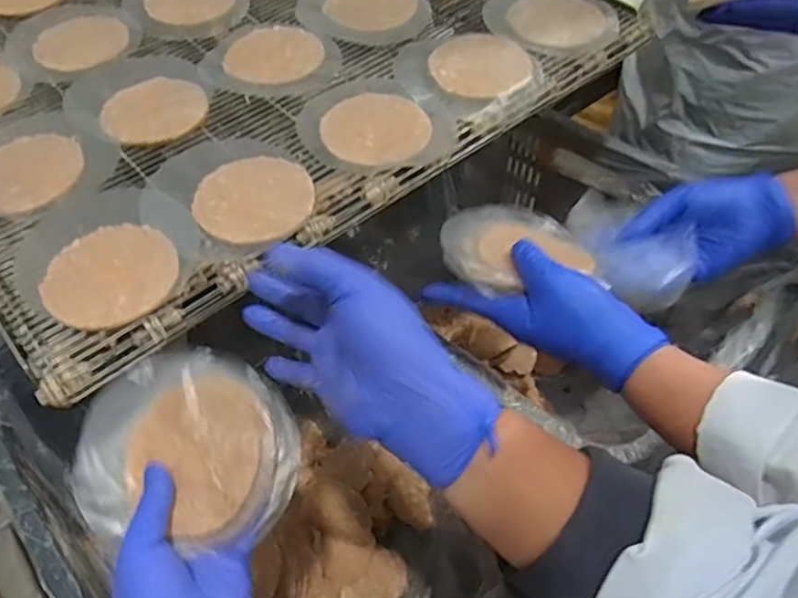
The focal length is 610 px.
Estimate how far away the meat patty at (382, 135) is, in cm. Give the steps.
Opposite edges: (319, 125), (433, 132)
Actual span ≈ 9.0 cm
Span in pixels = √((433 − 319)² + (132 − 125)²) = 114 px
Depth = focal length × actual span ÷ span in pixels = 610 × 9.0 ÷ 114 = 48.2 cm
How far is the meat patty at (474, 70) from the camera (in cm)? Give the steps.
Opposite edges: (428, 66), (534, 66)
Actual span ≈ 9.1 cm
Span in pixels = 534 − 428 = 106 px
Depth = focal length × actual span ÷ span in pixels = 610 × 9.1 ÷ 106 = 52.4 cm
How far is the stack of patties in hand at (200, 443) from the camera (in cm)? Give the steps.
Opposite edges: (72, 466), (301, 466)
Actual span ≈ 14.2 cm
Span in pixels = 301 − 72 = 229 px
Depth = focal length × actual span ÷ span in pixels = 610 × 14.2 ÷ 229 = 37.8 cm
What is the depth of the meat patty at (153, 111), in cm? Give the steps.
Opposite edges: (101, 128), (207, 95)
Actual span ≈ 9.3 cm
Span in pixels = √((207 − 101)² + (128 − 95)²) = 111 px
Depth = focal length × actual span ÷ span in pixels = 610 × 9.3 ÷ 111 = 51.1 cm
